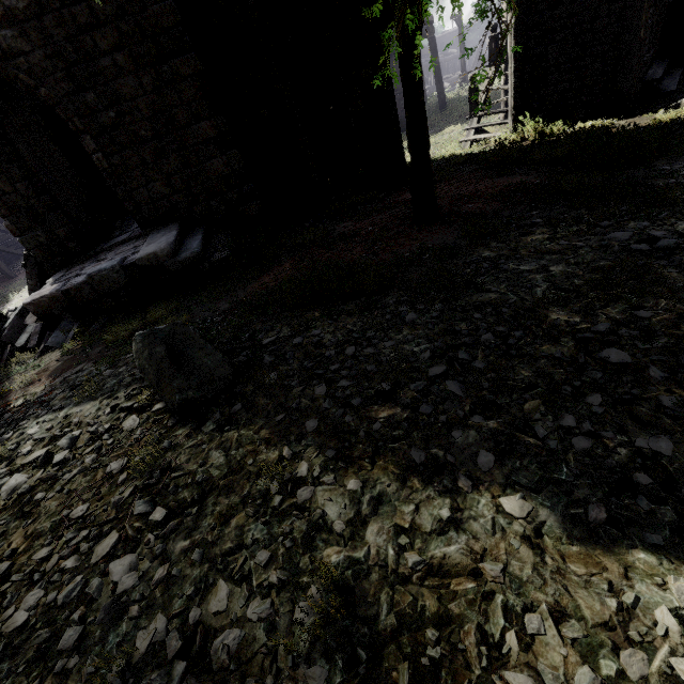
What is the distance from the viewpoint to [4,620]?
7.93 ft

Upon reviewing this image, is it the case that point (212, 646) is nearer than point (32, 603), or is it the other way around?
point (212, 646)

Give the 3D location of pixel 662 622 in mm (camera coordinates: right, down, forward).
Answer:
(1478, 1295, 1579)

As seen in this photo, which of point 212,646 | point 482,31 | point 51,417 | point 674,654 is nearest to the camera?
point 674,654

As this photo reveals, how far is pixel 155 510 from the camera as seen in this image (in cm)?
283

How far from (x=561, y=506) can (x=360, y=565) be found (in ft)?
4.22

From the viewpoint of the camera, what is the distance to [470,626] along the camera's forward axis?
1.74 metres

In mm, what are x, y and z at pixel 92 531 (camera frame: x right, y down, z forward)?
(-2074, 1576, 2842)

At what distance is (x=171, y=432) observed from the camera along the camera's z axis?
145 inches

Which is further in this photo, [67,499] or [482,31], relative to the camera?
[482,31]

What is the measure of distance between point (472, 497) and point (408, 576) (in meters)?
0.65

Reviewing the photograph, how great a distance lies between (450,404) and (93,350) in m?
6.71

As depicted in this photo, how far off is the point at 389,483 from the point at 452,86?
159ft

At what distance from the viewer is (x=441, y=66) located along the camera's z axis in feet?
175

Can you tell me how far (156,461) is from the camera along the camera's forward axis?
11.1 feet

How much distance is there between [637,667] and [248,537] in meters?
2.18

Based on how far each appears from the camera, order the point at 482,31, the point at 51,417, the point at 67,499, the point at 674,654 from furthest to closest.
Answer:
the point at 482,31 → the point at 51,417 → the point at 67,499 → the point at 674,654

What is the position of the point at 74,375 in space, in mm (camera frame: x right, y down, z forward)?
(-4501, 566, 5750)

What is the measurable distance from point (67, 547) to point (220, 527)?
4.35 ft

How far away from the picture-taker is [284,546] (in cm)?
232

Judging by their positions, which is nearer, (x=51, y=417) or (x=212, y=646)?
(x=212, y=646)

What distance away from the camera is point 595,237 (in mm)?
4691

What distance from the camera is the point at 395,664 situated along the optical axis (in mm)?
1697
